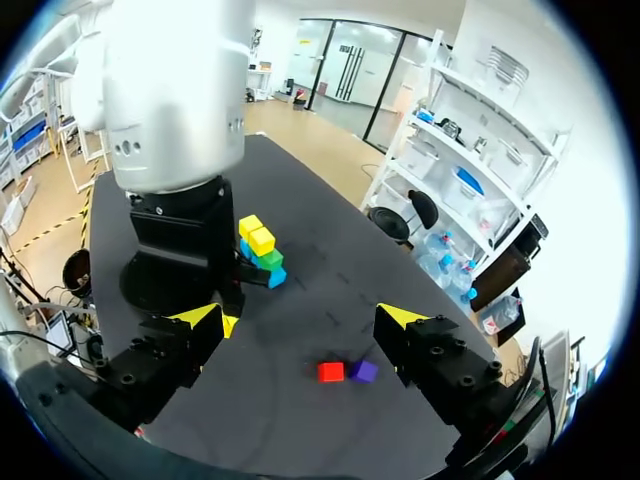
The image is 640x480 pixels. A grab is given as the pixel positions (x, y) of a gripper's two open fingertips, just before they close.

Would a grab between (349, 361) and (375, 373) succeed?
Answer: Yes

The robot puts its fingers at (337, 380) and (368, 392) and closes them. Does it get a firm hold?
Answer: No

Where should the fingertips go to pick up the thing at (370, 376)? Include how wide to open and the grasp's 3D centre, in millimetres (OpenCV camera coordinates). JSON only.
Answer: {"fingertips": [[346, 363], [372, 383]], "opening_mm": 60, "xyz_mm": [88, 231, 283]}

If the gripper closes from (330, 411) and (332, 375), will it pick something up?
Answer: No

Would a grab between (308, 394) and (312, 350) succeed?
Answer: No

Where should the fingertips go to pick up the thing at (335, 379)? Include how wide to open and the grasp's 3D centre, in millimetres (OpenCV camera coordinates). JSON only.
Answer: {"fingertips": [[325, 353], [328, 394]], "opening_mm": 71, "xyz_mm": [32, 219, 275]}

